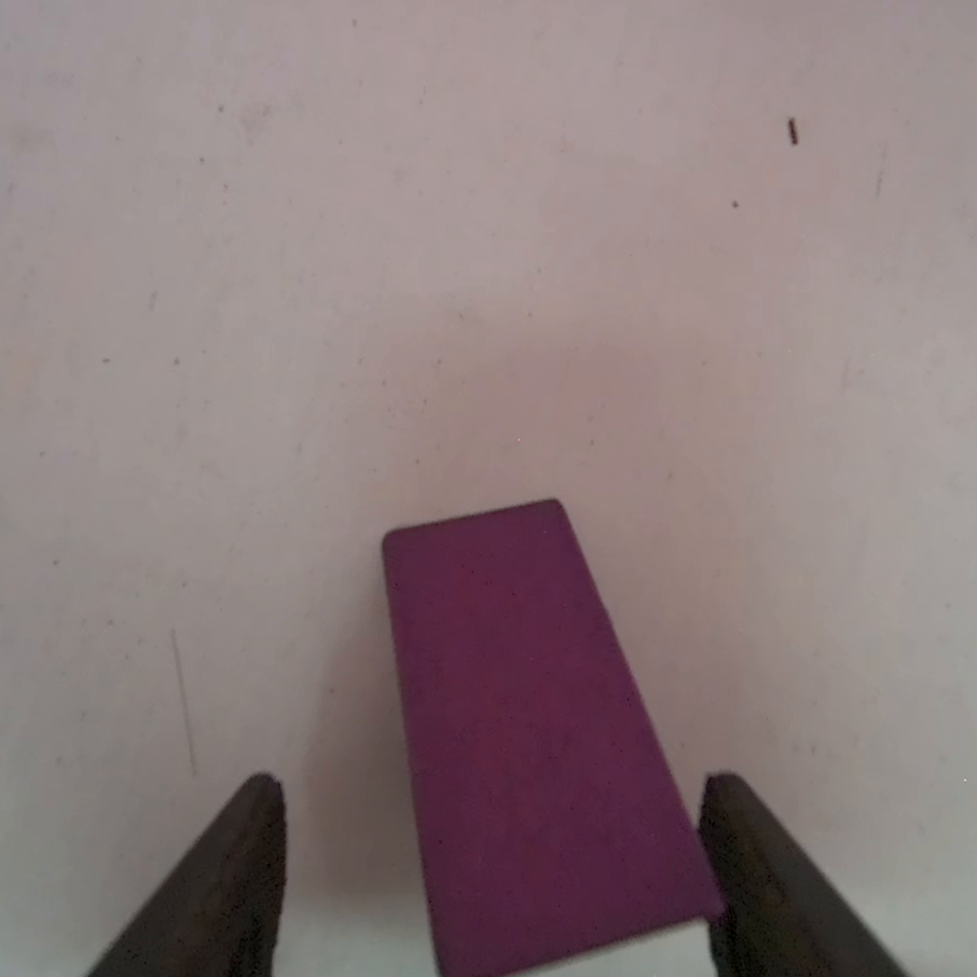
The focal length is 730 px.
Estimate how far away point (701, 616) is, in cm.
12.0
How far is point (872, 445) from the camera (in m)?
0.128
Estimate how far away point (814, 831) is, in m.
0.117
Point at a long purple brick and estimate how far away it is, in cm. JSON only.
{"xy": [562, 850], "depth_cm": 8.0}
